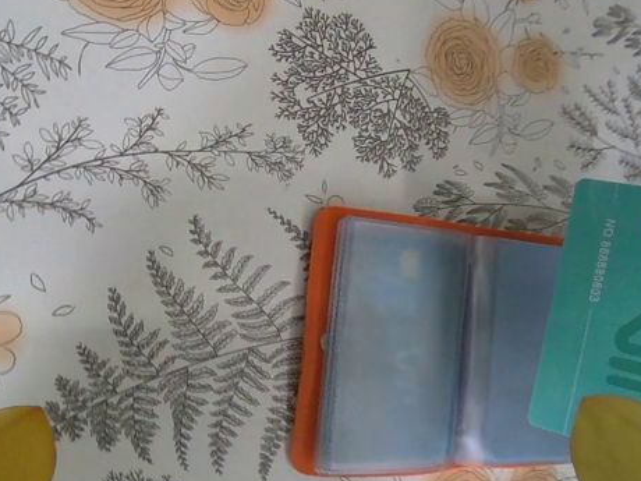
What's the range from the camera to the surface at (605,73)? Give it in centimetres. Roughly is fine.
28 cm

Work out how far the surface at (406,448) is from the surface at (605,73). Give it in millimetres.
208 mm

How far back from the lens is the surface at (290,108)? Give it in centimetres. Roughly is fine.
21 cm

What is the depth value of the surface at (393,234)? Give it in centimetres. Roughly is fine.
21 cm

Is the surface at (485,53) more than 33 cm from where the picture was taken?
no

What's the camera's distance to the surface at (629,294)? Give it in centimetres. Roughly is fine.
17 cm

